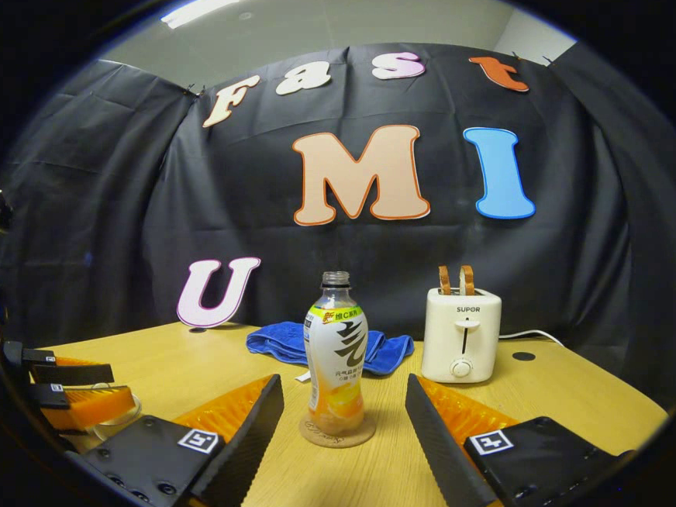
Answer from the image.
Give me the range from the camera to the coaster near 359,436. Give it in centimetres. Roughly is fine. 24
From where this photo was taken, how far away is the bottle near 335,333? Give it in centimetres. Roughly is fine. 22
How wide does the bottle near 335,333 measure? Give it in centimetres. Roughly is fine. 6
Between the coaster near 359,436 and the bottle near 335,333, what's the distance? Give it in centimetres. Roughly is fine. 16
